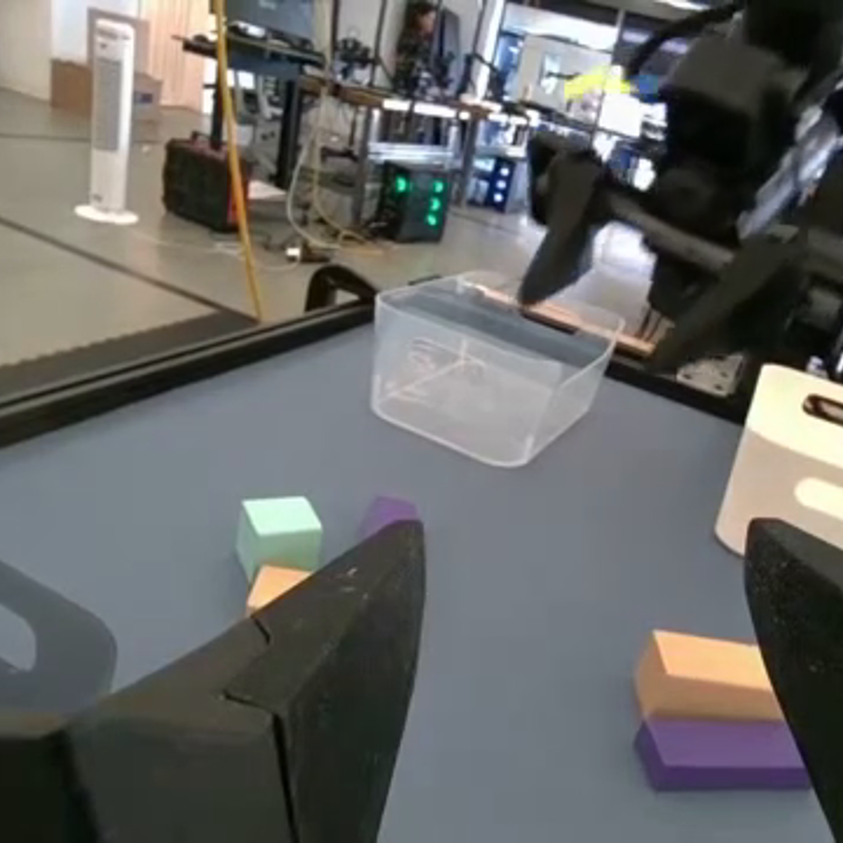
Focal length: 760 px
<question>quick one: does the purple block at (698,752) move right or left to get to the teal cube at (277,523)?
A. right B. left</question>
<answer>B</answer>
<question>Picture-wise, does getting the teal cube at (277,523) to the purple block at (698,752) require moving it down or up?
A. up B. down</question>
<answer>B</answer>
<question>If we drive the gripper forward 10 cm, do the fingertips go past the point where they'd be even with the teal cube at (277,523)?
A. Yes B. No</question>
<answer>B</answer>
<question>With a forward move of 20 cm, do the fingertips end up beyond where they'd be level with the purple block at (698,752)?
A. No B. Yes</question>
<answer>B</answer>
